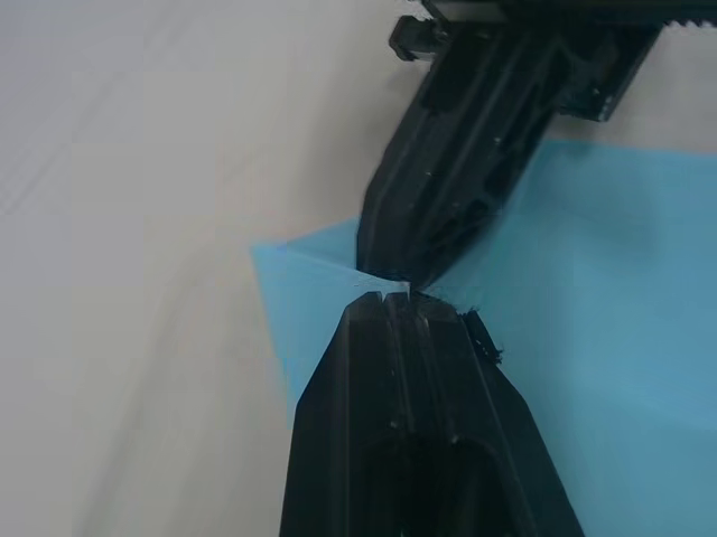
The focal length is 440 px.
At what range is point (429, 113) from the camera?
9.4cm

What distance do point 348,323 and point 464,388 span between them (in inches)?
0.84

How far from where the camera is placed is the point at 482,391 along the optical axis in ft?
0.20

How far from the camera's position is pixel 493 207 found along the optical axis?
9.9cm

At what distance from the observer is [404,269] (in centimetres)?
9.6

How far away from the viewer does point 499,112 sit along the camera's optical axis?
0.09 metres

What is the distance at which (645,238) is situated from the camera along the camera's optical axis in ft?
0.35

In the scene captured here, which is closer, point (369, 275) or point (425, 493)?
point (425, 493)

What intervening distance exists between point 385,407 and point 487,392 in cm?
1.5

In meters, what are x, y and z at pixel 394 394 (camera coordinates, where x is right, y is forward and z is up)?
(0.005, 0.060, -0.017)

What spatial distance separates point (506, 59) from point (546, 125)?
0.02 metres

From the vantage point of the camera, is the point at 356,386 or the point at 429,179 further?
the point at 429,179

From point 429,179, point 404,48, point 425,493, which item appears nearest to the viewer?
point 425,493

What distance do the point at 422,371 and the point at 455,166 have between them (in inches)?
1.79

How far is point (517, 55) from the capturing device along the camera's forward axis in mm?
89

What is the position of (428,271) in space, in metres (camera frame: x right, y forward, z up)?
(0.016, 0.101, -0.001)

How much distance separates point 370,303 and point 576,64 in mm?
69

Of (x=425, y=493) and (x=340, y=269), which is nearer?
(x=425, y=493)

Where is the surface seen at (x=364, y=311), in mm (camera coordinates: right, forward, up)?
(1, 77, -8)

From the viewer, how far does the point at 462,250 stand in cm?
10.5

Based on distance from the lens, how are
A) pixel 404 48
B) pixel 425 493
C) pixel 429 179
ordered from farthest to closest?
pixel 404 48, pixel 429 179, pixel 425 493

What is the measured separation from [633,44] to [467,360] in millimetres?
88

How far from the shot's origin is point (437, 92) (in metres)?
0.10
